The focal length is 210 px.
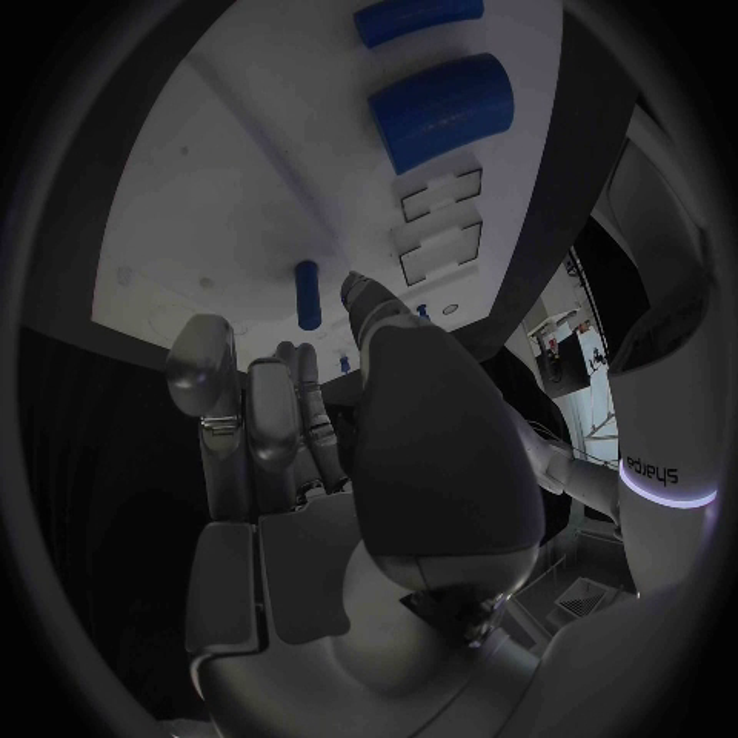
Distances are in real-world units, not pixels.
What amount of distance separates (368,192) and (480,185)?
0.243 feet

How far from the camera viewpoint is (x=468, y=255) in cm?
15.1

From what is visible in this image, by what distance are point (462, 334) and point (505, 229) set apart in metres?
0.239

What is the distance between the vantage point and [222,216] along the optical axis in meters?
0.091

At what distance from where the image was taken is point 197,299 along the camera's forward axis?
13.2 cm

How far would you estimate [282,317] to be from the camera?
0.190m

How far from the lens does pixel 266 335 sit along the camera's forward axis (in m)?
0.217

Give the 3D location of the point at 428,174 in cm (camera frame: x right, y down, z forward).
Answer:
(4.0, -9.6, 10.3)

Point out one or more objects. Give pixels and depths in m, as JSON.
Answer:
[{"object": "small blue peg", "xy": [308, 294], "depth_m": 0.131}]

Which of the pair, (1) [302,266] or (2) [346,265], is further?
(2) [346,265]

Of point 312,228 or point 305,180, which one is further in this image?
point 312,228

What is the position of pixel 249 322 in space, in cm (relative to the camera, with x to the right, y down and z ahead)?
(-11.1, -3.6, 18.3)

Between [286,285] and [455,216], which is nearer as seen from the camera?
[455,216]

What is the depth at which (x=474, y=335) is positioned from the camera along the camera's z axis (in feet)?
1.355

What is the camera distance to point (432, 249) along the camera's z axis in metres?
0.144

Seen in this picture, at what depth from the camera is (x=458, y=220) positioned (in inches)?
4.90

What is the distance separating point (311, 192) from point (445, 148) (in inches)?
2.95

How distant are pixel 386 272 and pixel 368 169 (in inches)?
3.49
